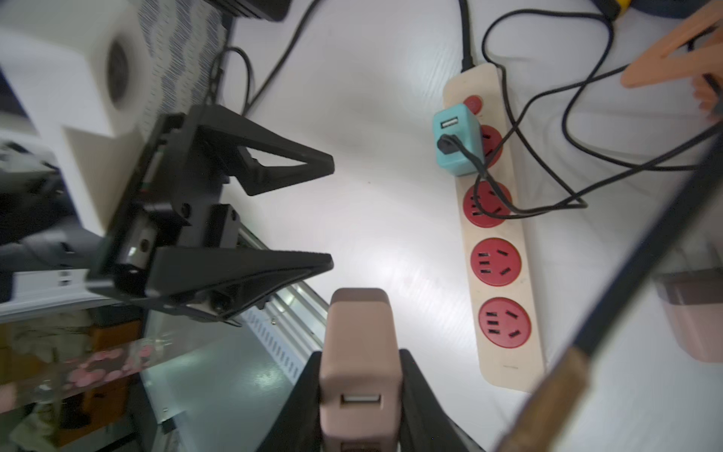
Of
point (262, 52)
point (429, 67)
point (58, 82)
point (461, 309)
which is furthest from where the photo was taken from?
point (262, 52)

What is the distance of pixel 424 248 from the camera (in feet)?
0.893

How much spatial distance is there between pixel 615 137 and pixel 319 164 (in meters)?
0.222

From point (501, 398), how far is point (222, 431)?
52.3 centimetres

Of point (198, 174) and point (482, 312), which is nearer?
point (198, 174)

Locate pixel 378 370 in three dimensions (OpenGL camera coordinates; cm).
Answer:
(0.6, -4.2, -7.6)

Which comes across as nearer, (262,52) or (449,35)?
(449,35)

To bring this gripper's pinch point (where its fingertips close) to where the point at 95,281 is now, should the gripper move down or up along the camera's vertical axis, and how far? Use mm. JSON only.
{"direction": "up", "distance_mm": 27}

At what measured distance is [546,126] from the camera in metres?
0.214

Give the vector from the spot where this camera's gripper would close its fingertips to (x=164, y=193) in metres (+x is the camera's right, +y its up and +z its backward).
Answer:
(-0.097, 0.064, -0.031)

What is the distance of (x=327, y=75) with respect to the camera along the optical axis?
35.6cm

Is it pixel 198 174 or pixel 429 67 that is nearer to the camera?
pixel 198 174

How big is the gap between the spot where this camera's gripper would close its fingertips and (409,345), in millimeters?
209

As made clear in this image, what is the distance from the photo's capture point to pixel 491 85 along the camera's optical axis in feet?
0.692

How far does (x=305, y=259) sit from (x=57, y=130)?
0.099 metres

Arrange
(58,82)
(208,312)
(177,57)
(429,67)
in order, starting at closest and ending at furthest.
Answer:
(58,82)
(208,312)
(429,67)
(177,57)

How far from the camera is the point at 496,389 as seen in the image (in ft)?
0.761

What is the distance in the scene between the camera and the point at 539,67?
0.711ft

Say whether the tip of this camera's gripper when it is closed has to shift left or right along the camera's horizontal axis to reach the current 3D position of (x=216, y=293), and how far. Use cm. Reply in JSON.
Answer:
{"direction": "left", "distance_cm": 7.8}

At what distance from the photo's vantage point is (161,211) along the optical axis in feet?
0.411

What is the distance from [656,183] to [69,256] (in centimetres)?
37.0

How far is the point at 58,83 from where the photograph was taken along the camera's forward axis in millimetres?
70

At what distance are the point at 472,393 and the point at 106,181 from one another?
310 millimetres

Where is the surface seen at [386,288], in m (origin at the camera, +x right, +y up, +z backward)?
(0.033, -0.073, -0.297)

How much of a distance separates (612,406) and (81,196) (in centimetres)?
34.5

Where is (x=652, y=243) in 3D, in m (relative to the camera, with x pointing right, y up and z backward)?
(0.208, -0.015, -0.178)

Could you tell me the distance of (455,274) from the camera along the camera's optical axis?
25.4cm
